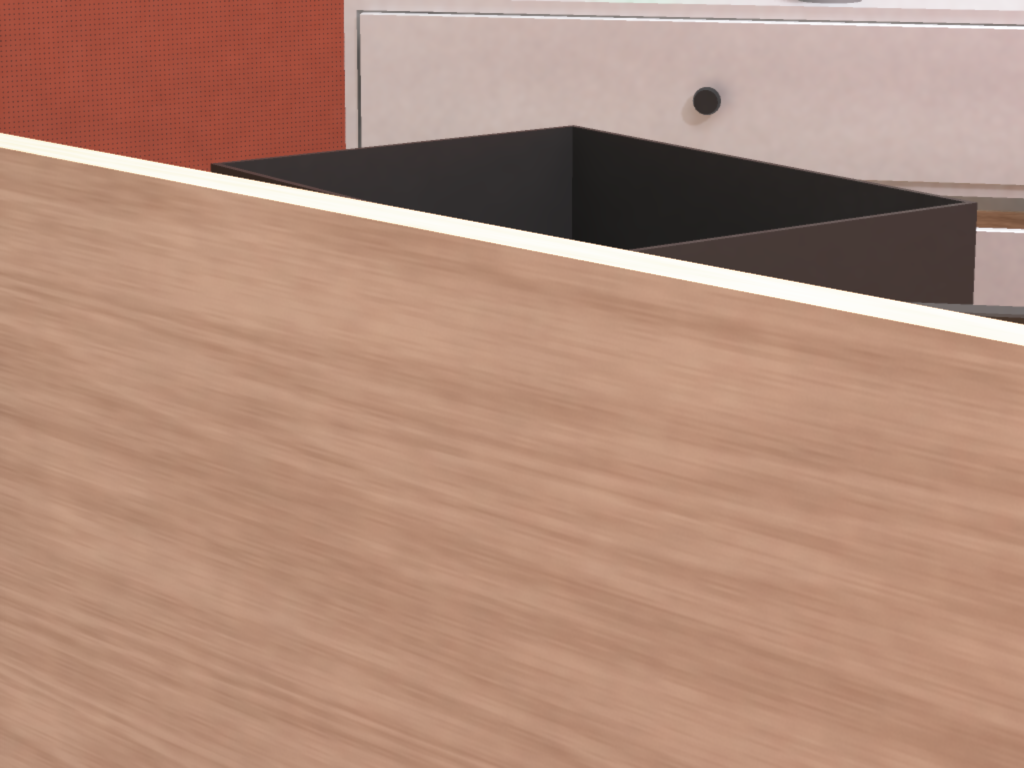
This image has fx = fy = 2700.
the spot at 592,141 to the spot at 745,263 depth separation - 0.39 meters
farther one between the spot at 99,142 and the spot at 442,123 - The spot at 99,142
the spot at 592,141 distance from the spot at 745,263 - 0.41 meters
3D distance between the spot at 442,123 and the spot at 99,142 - 1.77 meters
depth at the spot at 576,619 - 0.81 meters
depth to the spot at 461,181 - 1.89 meters
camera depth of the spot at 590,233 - 1.93 meters
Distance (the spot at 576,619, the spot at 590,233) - 1.13 meters
